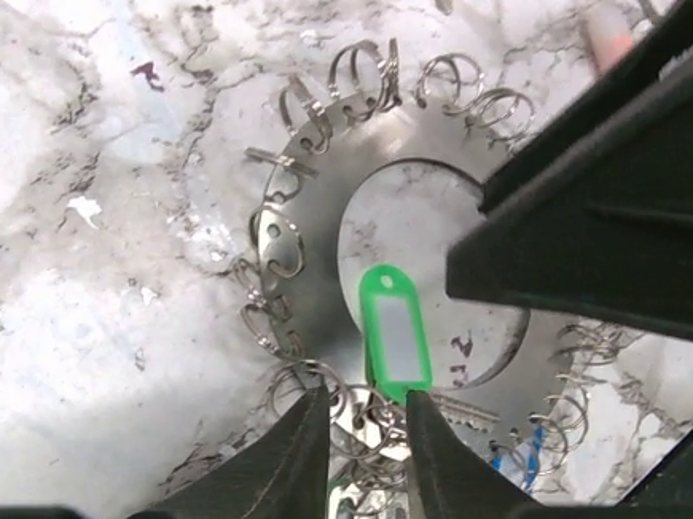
1. Robot, is the keys at pixel (392, 333) under 3.7 centimeters from your finger tips?
no
